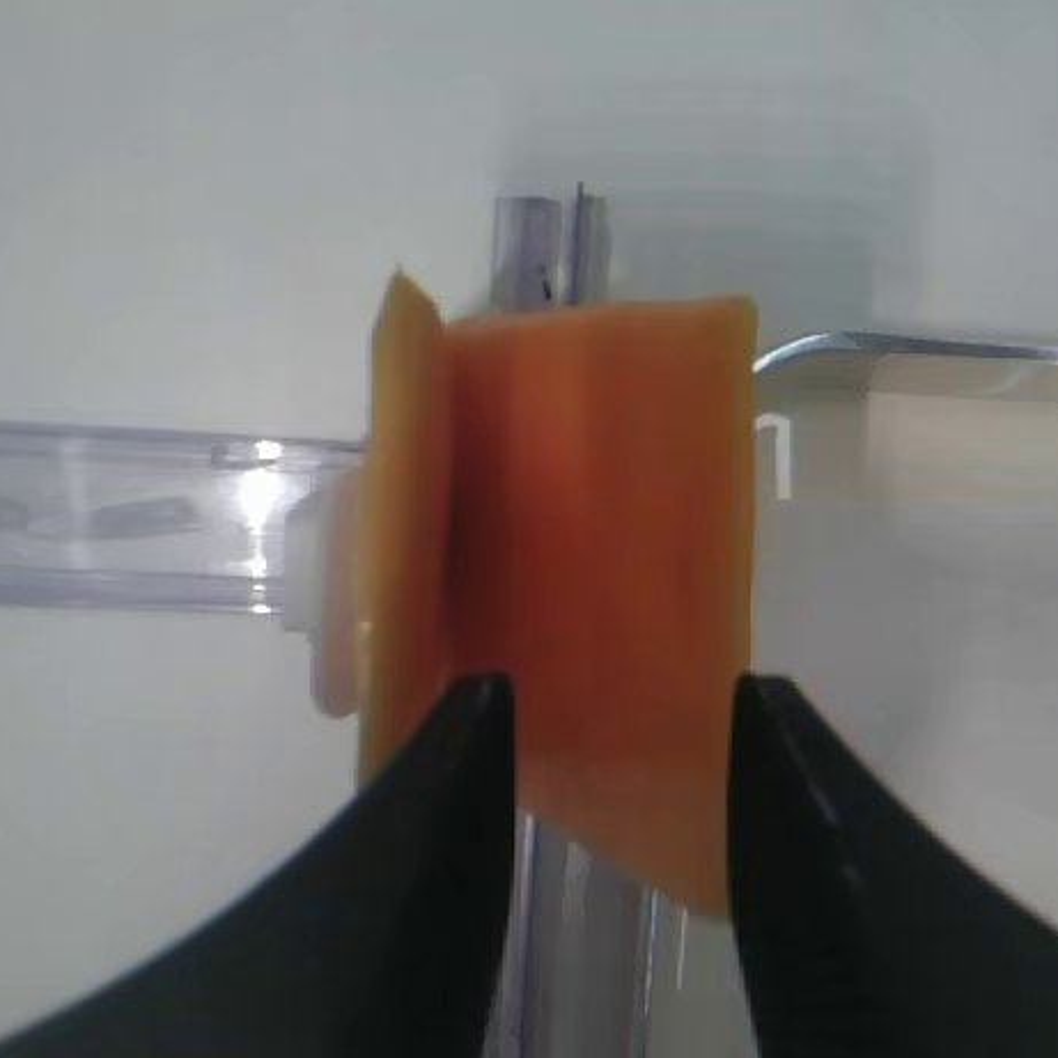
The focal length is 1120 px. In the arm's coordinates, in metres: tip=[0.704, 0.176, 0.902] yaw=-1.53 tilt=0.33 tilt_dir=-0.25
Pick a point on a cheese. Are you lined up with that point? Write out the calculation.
Cheese: pixel (611, 558)
Going straight down, the gripper lands at: (594, 637)
Error right in the image: about 0.002 m
Error up in the image: about 0.011 m
Image right, in the arm's axes = (cos(yaw), sin(yaw)) = (cos(-1.53), sin(-1.53)) = (0.041, -0.999)
Image up, in the arm's axes = (-sin(yaw), cos(yaw)) = (0.999, 0.041)
Move = error right * image right + error up * image up = 0.002 * (0.041, -0.999) + 0.011 * (0.999, 0.041) = (0.011, -0.002) m
New position = tip + move = (0.704, 0.176) + (0.011, -0.002) = (0.715, 0.174) m
Length of the move = sqrt(0.011^2 + (-0.002)^2) = 0.011 m
Lined up (within 0.02 m)? 0.011 < 0.02, so yes
